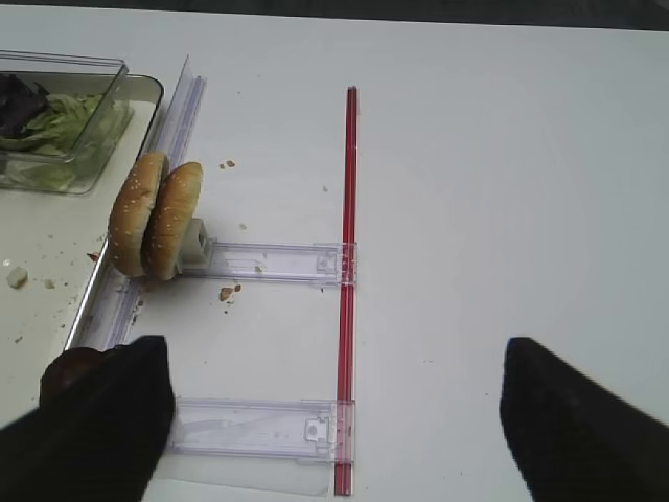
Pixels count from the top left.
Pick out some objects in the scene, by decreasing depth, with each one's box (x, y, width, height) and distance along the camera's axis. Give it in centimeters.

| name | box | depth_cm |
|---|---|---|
| clear plastic rail | [152, 58, 54, 111] | 49.7 |
| clear plastic bin | [0, 51, 133, 144] | 47.8 |
| green lettuce | [0, 94, 132, 97] | 46.5 |
| metal tray | [0, 75, 163, 349] | 42.0 |
| clear plastic rail | [181, 242, 175, 45] | 41.4 |
| clear plastic rail | [166, 398, 188, 65] | 33.4 |
| red strip | [334, 87, 23, 409] | 31.7 |

